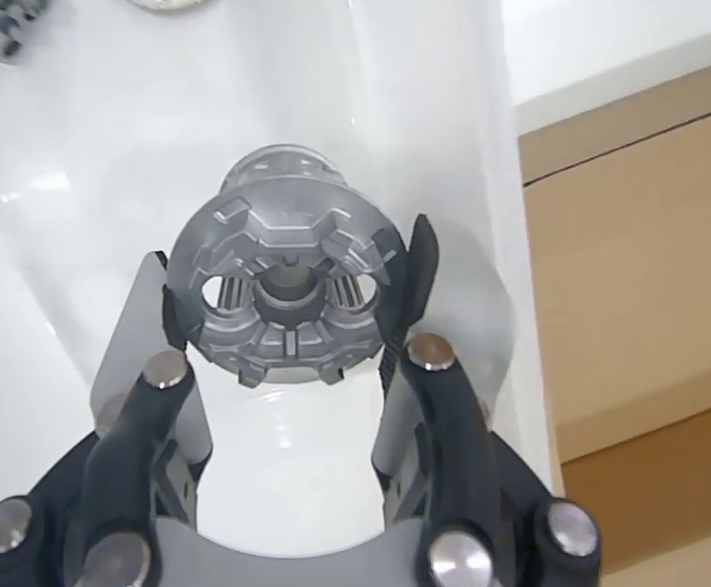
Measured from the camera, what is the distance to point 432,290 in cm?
10.0

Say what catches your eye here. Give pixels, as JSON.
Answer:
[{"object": "clear tray", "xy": [467, 13]}]

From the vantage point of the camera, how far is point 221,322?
11.3cm

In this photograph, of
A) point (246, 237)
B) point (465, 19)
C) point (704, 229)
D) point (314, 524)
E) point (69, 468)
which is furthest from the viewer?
point (314, 524)

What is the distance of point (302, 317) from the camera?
0.394ft

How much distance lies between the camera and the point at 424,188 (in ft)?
0.69

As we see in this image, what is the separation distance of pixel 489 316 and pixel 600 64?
6.32 inches

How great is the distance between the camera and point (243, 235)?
10.1 centimetres

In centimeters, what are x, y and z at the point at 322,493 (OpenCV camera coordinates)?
(-2.2, 12.4, 29.9)

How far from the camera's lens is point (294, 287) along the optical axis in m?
0.12

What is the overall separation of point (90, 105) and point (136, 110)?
0.02 meters

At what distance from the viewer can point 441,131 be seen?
198 mm

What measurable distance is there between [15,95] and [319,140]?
128mm

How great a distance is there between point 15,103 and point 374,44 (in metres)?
0.15

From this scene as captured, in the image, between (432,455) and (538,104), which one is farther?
(538,104)

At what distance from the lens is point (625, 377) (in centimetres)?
27.9

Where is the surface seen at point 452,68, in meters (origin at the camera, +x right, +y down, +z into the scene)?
(0.041, -0.093, 0.185)

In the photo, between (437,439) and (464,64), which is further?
(464,64)
